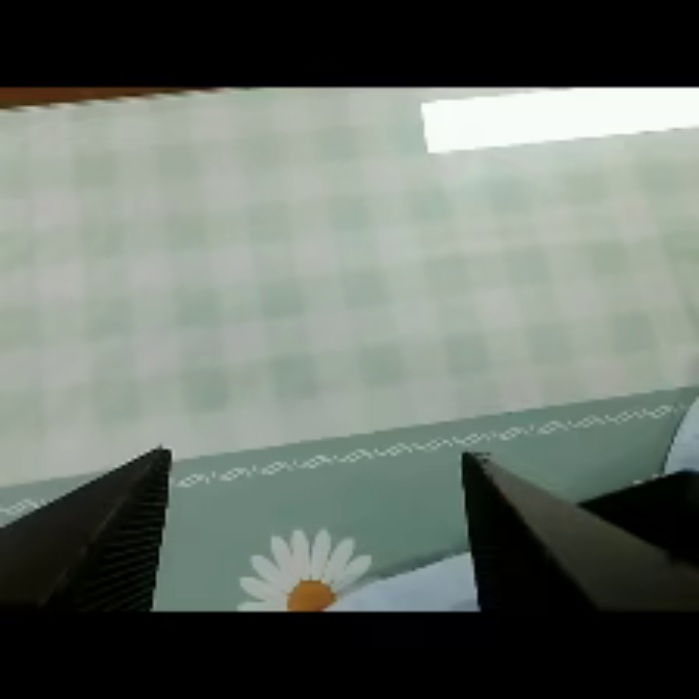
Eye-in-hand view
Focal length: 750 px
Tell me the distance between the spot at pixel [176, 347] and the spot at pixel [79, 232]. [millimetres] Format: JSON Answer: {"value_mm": 147}
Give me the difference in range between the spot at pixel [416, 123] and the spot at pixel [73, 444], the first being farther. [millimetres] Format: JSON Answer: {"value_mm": 127}
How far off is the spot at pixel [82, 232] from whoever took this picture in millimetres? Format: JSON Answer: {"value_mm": 690}
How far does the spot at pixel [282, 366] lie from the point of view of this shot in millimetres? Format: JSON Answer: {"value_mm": 659}
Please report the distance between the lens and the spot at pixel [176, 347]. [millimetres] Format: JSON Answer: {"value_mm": 658}
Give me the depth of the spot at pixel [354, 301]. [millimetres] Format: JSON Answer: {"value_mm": 683}
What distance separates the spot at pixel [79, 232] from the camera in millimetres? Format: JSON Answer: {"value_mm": 690}
